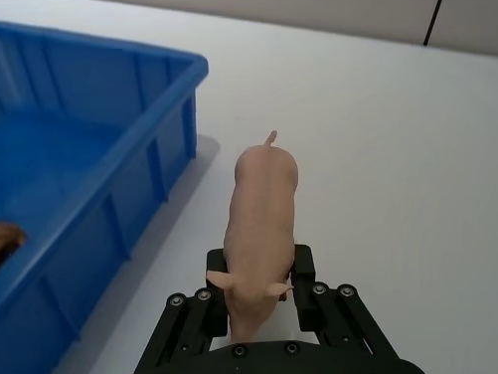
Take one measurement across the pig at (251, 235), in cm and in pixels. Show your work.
True span ≈ 2.9 cm
Endpoints: (227, 229), (293, 247)
Apparent span = √((293 − 227)² + (247 − 229)²) = 68 px
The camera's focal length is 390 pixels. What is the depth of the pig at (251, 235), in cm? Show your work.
Depth = focal length × true span ÷ apparent span = 390 × 2.9 ÷ 68 = 16.6 cm
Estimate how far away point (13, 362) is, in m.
0.142
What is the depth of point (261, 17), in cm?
51.1
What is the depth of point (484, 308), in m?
0.208
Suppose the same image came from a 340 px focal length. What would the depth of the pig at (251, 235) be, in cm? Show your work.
Depth = focal length × true span ÷ apparent span = 340 × 2.9 ÷ 68 = 14.5 cm
